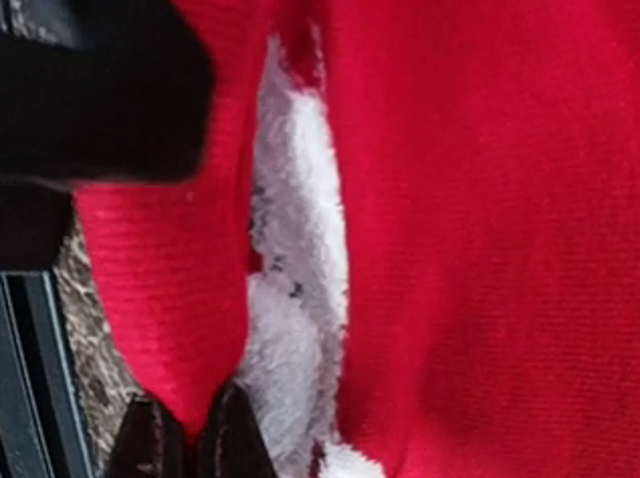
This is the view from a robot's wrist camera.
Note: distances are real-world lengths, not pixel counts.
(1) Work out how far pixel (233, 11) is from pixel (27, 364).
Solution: about 4.1 in
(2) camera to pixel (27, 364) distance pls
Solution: about 5.6 in
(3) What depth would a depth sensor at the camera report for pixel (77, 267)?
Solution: about 4.7 in
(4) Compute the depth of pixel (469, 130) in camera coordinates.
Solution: about 2.6 in
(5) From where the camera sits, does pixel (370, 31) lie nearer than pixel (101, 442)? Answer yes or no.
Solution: yes
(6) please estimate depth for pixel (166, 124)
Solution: about 2.4 in
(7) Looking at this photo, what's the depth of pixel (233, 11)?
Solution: about 2.9 in
